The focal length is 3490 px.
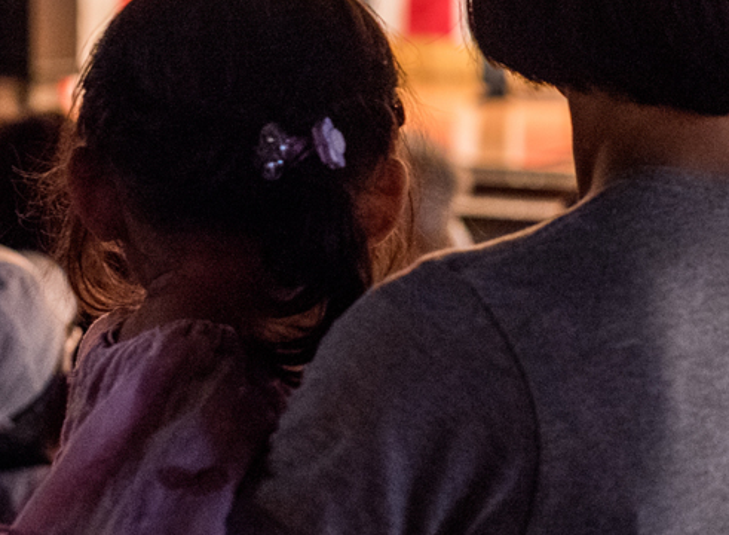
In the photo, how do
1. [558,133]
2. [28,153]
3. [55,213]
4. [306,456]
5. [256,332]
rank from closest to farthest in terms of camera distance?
1. [306,456]
2. [256,332]
3. [55,213]
4. [28,153]
5. [558,133]

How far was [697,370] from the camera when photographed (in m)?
1.54

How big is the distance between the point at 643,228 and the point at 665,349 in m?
0.07

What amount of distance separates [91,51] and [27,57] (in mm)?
11370

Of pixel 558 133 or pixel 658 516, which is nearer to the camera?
pixel 658 516

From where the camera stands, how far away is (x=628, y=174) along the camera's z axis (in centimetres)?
162

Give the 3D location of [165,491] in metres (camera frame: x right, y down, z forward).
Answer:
(-0.09, 0.10, 1.57)

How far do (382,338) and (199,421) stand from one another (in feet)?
0.52

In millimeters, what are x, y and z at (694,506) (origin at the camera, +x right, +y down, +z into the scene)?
(145, 105, 1543)

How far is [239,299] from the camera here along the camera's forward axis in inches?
70.4

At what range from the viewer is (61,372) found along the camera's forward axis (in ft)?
11.7

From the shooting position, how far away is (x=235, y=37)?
1.72 m

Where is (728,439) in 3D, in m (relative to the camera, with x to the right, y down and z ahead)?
(0.16, 0.08, 1.56)

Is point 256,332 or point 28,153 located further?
point 28,153

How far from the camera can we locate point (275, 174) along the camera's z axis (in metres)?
1.73

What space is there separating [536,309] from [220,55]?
29 centimetres

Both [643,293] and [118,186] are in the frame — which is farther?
[118,186]

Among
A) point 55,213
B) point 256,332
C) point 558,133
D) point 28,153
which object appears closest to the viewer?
point 256,332

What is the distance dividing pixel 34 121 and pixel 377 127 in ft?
11.0

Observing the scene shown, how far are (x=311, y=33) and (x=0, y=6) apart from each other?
11.6 meters

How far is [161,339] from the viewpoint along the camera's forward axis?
5.56 ft

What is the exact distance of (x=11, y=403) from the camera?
11.2ft

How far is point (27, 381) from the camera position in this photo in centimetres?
344
